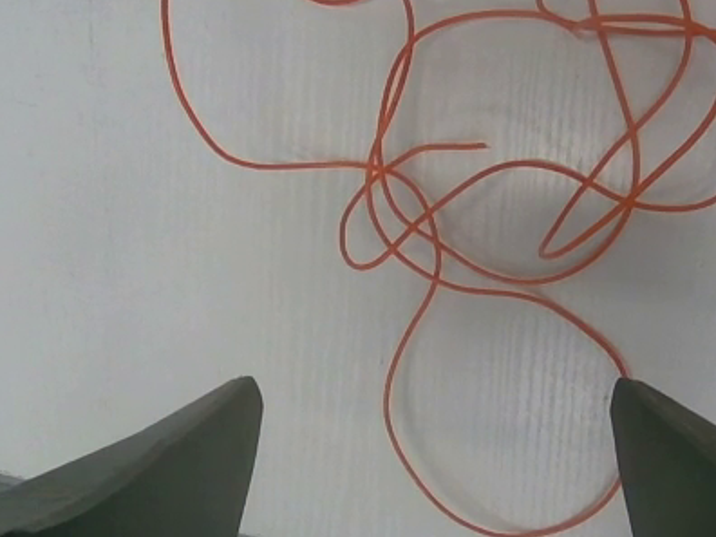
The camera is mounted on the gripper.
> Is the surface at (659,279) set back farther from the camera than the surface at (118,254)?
No.
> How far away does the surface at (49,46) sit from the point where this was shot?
11.7 inches.
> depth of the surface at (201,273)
11.3 inches.
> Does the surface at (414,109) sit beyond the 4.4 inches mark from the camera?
Yes.
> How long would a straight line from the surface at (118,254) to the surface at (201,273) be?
1.6 inches.
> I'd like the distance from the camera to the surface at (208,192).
11.0 inches.
